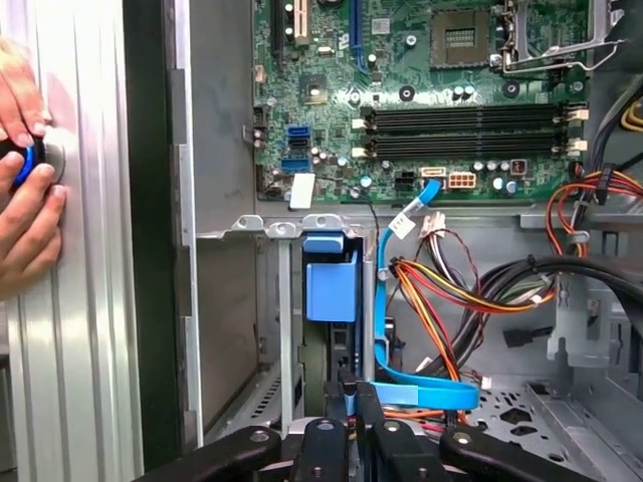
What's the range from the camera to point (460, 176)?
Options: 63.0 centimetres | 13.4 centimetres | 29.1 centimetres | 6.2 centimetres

29.1 centimetres

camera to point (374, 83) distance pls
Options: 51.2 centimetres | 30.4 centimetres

30.4 centimetres

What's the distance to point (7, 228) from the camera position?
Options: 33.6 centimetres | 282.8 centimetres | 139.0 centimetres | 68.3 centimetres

33.6 centimetres

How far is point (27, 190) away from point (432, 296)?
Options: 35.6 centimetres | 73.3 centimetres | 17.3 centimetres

35.6 centimetres

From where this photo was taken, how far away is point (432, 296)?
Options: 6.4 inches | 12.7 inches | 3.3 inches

12.7 inches

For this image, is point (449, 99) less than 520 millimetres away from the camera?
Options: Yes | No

Yes

